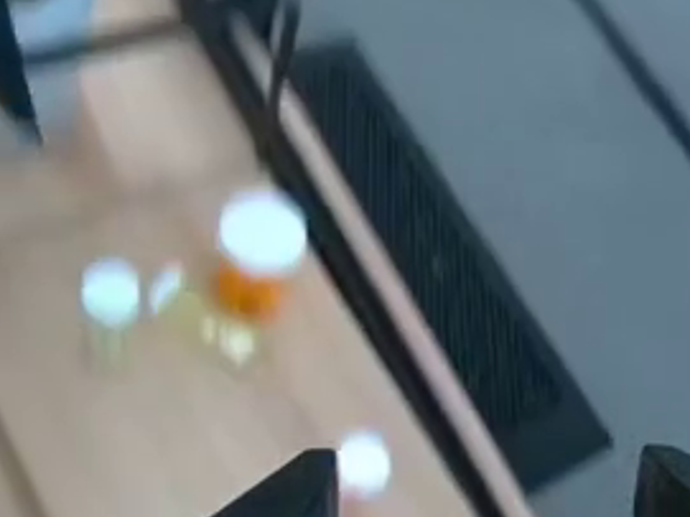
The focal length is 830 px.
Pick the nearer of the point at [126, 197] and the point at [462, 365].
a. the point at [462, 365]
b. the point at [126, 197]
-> b
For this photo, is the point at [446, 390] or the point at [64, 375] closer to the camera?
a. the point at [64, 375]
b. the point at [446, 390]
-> a
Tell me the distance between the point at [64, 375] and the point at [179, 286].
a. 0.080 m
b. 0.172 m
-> a
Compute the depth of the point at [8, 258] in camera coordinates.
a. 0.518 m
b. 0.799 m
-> a
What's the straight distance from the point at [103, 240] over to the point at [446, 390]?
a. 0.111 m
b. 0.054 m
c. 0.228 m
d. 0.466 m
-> c
